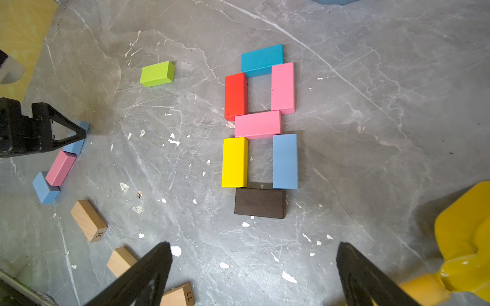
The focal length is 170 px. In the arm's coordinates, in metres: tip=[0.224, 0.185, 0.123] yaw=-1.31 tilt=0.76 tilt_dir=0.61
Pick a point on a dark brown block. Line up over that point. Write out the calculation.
Dark brown block: at (259, 203)
Where the gripper would land: (282, 225)
Offset right in the image ≈ -0.022 m
Offset up in the image ≈ 0.023 m
Image right, in the arm's axes = (cos(yaw), sin(yaw)) = (cos(-1.31), sin(-1.31)) = (0.258, -0.966)
Image up, in the arm's axes = (-sin(yaw), cos(yaw)) = (0.966, 0.258)
Move = offset right × image right + offset up × image up = -0.022 × (0.258, -0.966) + 0.023 × (0.966, 0.258) = (0.017, 0.027) m
New position = tip + move = (0.224, 0.185) + (0.017, 0.027) = (0.241, 0.212) m
Length of the move = √(0.017² + 0.027²) = 0.032 m
Lined up before the move (within 0.02 m)? 0.032 ≥ 0.02, so no
